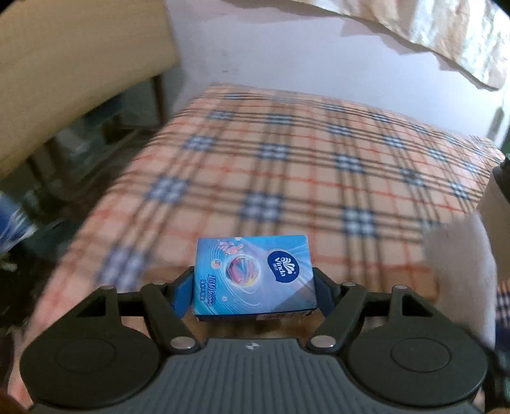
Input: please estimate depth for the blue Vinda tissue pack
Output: around 12.3 cm
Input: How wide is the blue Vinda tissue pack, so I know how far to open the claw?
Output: around 6.4 cm
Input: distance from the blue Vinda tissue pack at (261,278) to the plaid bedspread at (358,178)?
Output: around 20.5 cm
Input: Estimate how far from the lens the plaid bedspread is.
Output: around 26.7 cm
